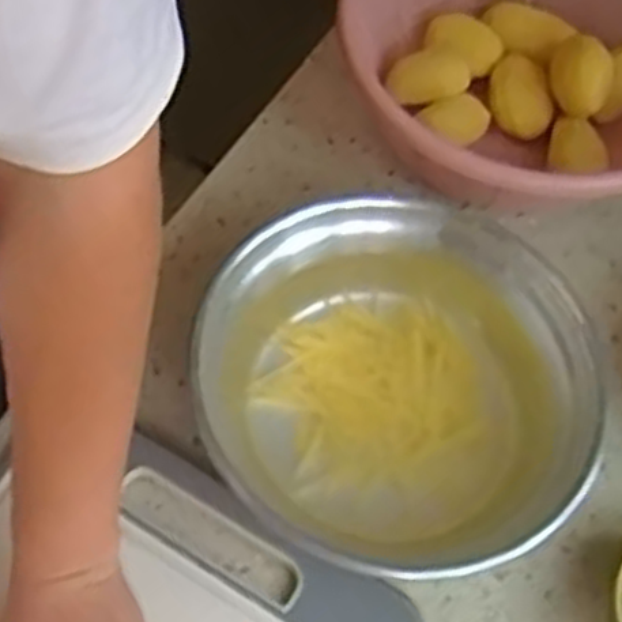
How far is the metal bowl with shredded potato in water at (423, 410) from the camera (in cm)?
65.6
